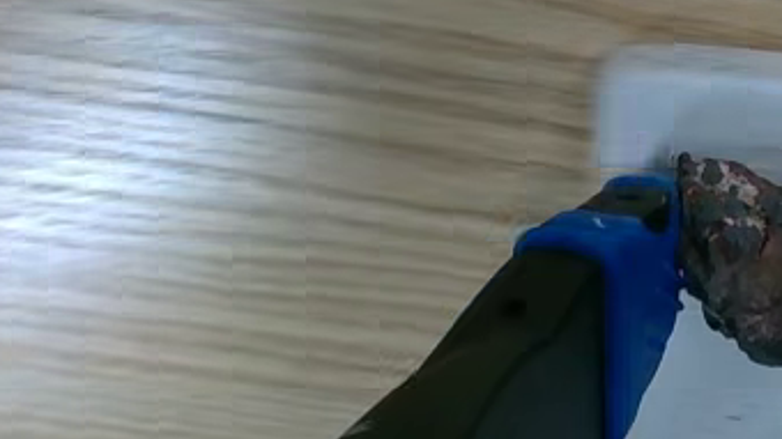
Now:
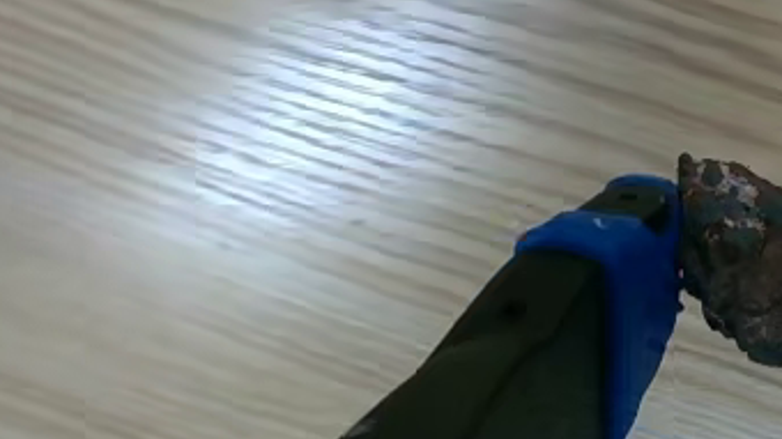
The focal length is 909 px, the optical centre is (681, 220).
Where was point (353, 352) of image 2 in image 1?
[8, 438]
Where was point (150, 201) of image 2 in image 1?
out of view
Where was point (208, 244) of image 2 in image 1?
out of view
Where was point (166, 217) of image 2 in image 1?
out of view
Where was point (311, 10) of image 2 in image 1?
out of view
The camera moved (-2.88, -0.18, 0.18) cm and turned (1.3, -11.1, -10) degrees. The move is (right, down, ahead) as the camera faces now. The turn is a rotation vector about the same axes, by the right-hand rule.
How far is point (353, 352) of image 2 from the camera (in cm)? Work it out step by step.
Match in image 1: (8, 438)
Lens distortion: too large to triangulate
Estimated depth ~ 18.4 cm
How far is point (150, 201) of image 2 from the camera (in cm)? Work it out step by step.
Match in image 1: out of view, so can't triangulate
Estimated depth ~ 18.3 cm
